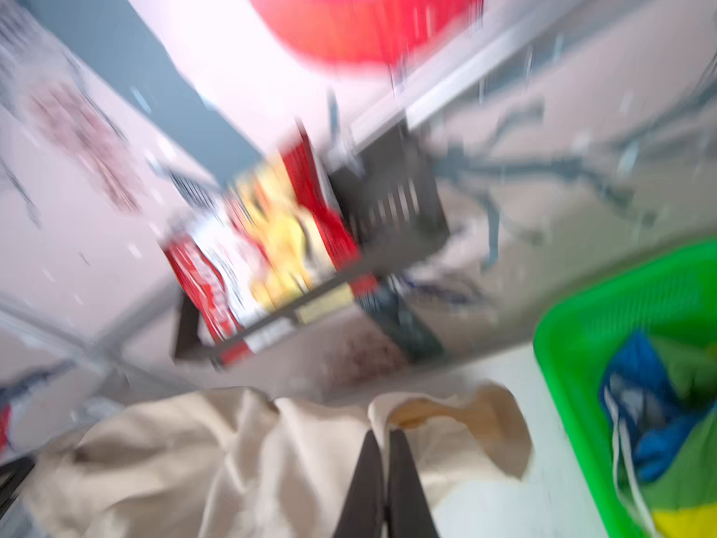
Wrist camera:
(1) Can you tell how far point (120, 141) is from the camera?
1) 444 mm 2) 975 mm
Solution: 1
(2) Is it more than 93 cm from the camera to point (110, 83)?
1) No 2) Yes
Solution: 1
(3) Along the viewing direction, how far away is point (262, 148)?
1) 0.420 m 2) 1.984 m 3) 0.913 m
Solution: 1
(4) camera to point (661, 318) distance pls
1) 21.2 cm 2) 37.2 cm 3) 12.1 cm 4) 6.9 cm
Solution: 2
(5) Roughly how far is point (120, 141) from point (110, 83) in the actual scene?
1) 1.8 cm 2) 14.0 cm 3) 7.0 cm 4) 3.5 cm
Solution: 3
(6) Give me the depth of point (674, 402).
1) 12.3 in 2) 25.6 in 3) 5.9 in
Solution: 1
